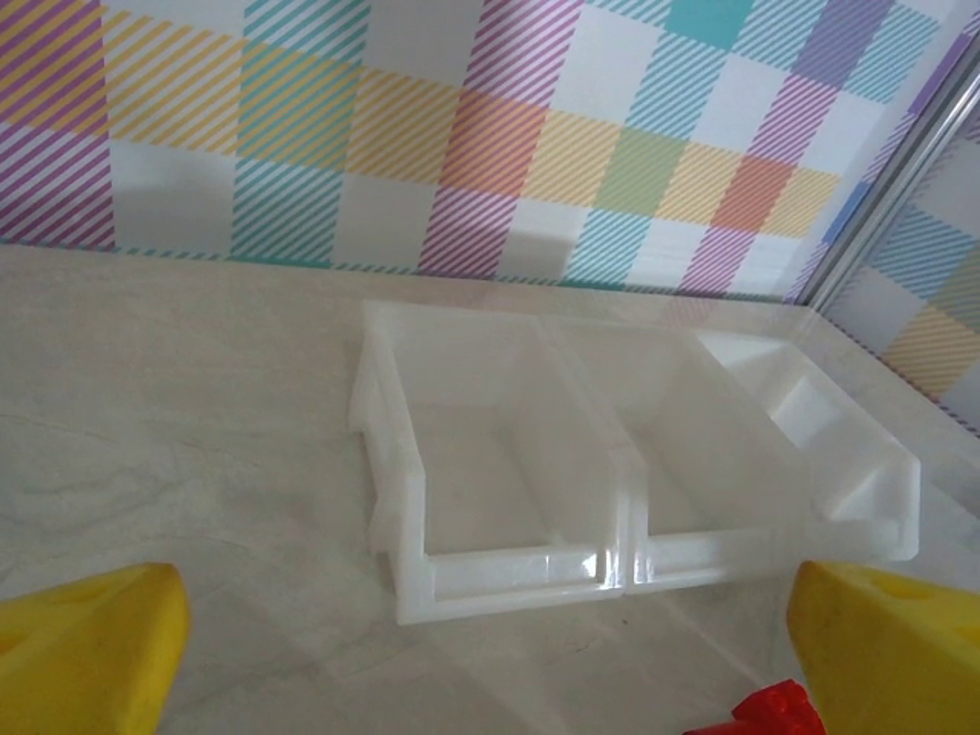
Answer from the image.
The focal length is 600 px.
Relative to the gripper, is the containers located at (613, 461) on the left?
No
